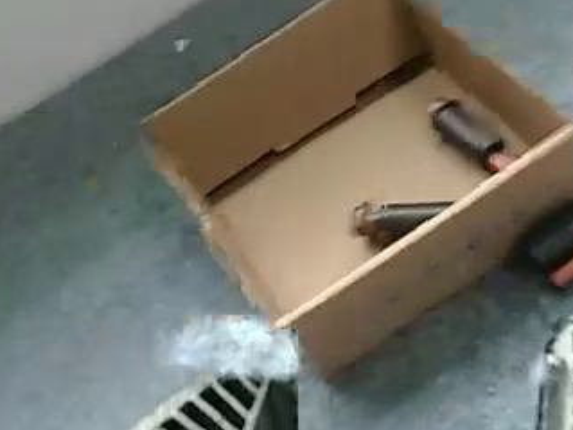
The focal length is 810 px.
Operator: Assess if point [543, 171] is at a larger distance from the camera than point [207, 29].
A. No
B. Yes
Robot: A
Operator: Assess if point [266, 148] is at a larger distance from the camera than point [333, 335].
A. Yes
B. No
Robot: A
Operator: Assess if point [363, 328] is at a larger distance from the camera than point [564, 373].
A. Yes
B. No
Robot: A
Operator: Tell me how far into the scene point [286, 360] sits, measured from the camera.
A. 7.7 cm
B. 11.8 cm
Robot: B
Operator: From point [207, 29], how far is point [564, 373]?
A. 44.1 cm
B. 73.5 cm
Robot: A
